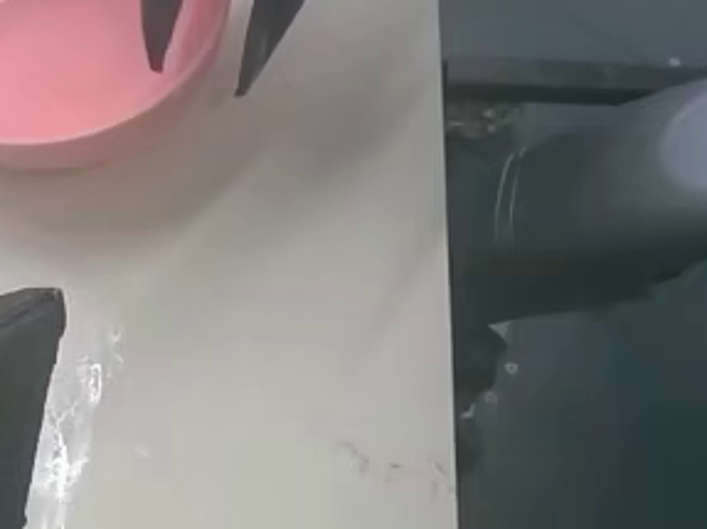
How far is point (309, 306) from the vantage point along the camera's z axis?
35.2 cm

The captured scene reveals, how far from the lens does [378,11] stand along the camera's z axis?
0.402 metres

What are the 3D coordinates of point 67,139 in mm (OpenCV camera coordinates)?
(-95, -42, 321)

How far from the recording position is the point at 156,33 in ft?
1.104

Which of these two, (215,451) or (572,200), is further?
(572,200)

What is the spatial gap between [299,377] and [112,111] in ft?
0.411

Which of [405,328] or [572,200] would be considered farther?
[572,200]

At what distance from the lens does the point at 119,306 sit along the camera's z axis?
0.350 m

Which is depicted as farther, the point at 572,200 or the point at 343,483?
the point at 572,200

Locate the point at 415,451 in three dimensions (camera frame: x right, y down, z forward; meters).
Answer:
(0.021, 0.064, 0.335)

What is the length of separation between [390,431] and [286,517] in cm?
4.6

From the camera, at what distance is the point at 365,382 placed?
0.343 m

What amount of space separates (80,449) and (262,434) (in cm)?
6.2

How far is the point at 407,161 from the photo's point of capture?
0.377 meters

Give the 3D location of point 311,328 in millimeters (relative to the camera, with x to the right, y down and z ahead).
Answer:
(-15, 23, 349)

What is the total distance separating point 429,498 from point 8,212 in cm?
18.7

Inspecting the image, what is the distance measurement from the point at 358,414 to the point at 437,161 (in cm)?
10.5

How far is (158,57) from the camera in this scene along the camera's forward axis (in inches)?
13.58

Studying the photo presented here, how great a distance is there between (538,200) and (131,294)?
0.730 feet

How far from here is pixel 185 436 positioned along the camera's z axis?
1.094 feet

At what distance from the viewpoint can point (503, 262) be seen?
51.1cm
